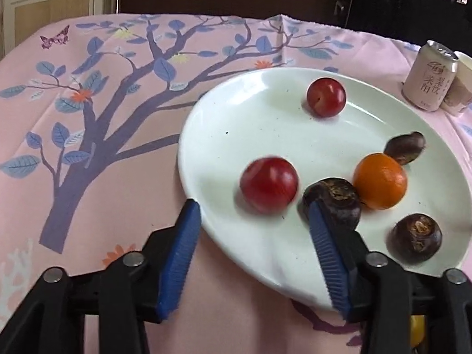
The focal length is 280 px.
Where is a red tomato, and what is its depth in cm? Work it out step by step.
Position in the image: (269, 181)
Edge pixels: (249, 204), (290, 163)
Size in the image = sqrt((290 - 249)^2 + (204 - 163)^2) = 58 px
True size: about 3.7 cm
Distance = focal length * true size / size in the image = 280 * 3.7 / 58 = 17.9 cm
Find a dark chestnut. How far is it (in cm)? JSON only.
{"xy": [408, 146], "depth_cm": 23.2}
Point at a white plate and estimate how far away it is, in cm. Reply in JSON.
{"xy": [254, 115], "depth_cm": 27.1}
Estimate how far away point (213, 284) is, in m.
0.158
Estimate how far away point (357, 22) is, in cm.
95.7
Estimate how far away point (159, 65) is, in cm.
32.3
